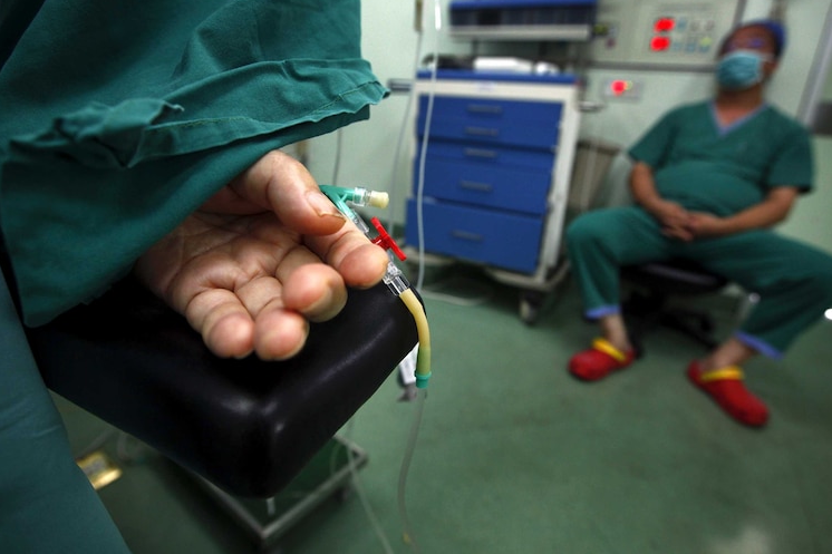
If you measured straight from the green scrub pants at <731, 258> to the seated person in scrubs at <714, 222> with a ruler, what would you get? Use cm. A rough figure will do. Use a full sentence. The green scrub pants at <731, 258> and the seated person in scrubs at <714, 222> are 11 cm apart.
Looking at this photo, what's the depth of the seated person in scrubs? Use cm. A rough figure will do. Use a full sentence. The seated person in scrubs lies at roughly 140 cm from the camera.
